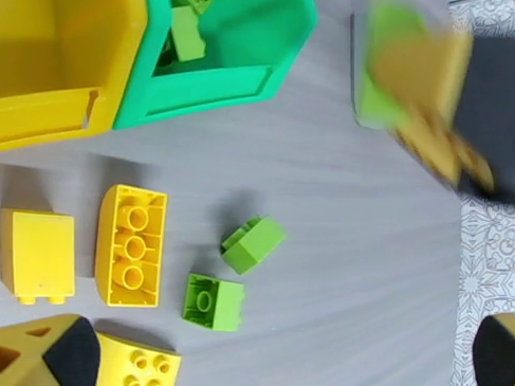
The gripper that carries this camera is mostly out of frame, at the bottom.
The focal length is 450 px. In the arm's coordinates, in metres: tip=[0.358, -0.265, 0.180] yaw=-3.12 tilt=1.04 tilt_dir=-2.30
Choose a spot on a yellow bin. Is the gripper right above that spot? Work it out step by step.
Yellow bin: at (3, 1)
Spot straight below the gripper: (50, 282)
Offset right in the image ≈ -0.036 m
Offset up in the image ≈ 0.138 m
Image right, in the arm's axes = (cos(yaw), sin(yaw)) = (cos(-3.12), sin(-3.12)) = (-1.000, -0.022)
Image up, in the arm's axes = (-sin(yaw), cos(yaw)) = (0.022, -1.000)
Move = offset right × image right + offset up × image up = -0.036 × (-1.000, -0.022) + 0.138 × (0.022, -1.000) = (0.039, -0.137) m
Goal = tip + move = (0.358, -0.265) + (0.039, -0.137) = (0.397, -0.402) m
Distance to move = √(0.039² + (-0.137)²) = 0.142 m
Lined up (within 0.02 m)? 0.142 ≥ 0.02, so no
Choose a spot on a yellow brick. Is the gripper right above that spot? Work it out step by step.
Yellow brick: at (39, 270)
Spot straight below the gripper: (50, 282)
Offset right in the image ≈ -0.006 m
Offset up in the image ≈ 0.006 m
Image right, in the arm's axes = (cos(yaw), sin(yaw)) = (cos(-3.12), sin(-3.12)) = (-1.000, -0.022)
Image up, in the arm's axes = (-sin(yaw), cos(yaw)) = (0.022, -1.000)
Move = offset right × image right + offset up × image up = -0.006 × (-1.000, -0.022) + 0.006 × (0.022, -1.000) = (0.006, -0.006) m
Goal = tip + move = (0.358, -0.265) + (0.006, -0.006) = (0.364, -0.271) m
Distance to move = √(0.006² + (-0.006)²) = 0.008 m
Lined up (within 0.02 m)? 0.008 < 0.02, so yes
